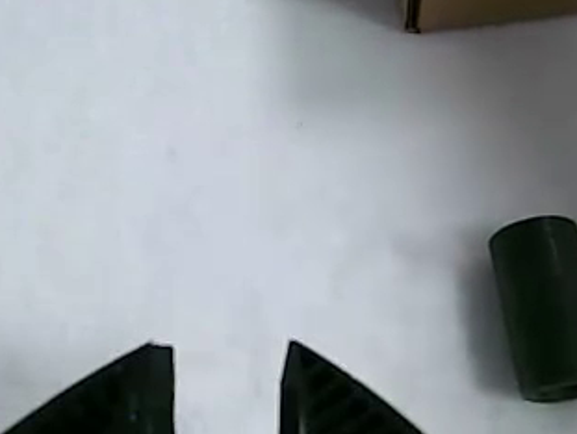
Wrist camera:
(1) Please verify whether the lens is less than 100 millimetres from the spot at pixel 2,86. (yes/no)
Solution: no
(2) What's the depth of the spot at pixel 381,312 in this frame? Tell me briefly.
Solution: The depth is 183 millimetres.
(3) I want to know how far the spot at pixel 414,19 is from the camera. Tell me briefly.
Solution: I'd say 212 millimetres.
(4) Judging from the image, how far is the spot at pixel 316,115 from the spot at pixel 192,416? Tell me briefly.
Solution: Estimated: 80 millimetres.
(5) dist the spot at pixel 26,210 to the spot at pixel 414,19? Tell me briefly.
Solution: Approximately 106 millimetres.
